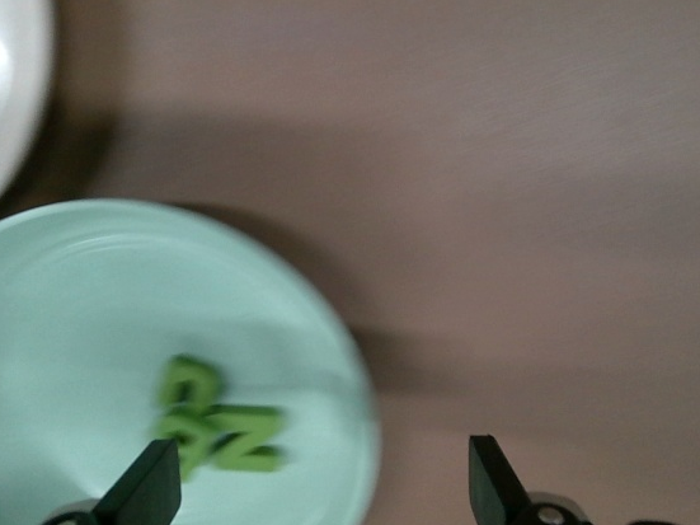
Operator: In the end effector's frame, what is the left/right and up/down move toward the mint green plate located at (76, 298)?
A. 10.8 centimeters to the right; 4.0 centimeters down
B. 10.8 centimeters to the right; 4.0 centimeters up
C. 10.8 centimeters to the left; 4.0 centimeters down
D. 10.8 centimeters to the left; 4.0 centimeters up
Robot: D
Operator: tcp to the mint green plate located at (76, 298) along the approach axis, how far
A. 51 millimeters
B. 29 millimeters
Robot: A
